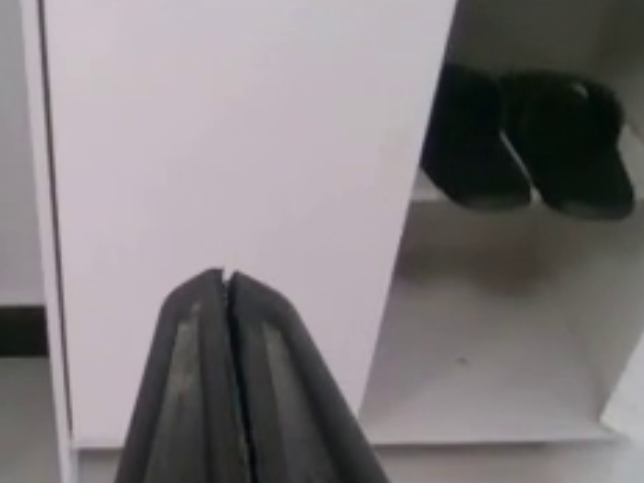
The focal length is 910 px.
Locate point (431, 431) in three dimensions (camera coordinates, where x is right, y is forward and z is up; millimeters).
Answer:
(92, 827, -169)

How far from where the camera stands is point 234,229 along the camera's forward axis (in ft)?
2.086

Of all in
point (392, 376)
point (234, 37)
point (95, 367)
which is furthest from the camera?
point (392, 376)

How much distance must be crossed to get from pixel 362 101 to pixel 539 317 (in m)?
0.437

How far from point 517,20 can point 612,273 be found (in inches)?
9.49

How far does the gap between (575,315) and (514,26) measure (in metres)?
0.274

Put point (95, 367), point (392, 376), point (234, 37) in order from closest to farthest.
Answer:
point (234, 37) → point (95, 367) → point (392, 376)

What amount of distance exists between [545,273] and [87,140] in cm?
57.6

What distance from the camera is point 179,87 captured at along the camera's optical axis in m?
0.561

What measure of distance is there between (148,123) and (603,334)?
0.491 meters

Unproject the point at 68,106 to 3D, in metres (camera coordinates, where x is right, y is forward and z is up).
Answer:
(-0.155, 0.549, 0.082)

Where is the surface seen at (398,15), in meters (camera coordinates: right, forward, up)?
(0.039, 0.567, 0.130)

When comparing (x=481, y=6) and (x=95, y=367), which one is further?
(x=481, y=6)

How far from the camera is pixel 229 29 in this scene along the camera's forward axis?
0.547 meters

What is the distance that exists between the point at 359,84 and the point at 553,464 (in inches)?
19.68

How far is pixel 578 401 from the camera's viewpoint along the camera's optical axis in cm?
87.5

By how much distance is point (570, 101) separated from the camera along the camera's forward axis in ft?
2.692

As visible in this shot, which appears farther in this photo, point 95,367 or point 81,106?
point 95,367

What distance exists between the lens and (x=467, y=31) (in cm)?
88.6

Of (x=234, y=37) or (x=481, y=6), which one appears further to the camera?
(x=481, y=6)

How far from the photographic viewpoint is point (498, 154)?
761mm

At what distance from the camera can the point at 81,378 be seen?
690 millimetres

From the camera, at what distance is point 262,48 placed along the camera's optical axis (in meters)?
0.559
